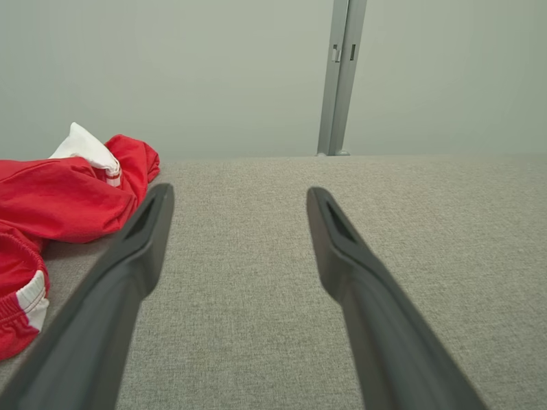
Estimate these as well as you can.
pixel x=296, y=29 depth value (mm): 661
pixel x=67, y=240 depth value (mm): 271
pixel x=277, y=26 distance from lens (mm): 646
dist pixel x=67, y=240 to pixel x=296, y=29 (mm): 594
sensor-to-pixel x=187, y=145 distance (mm): 724
depth at pixel x=308, y=20 (mm): 657
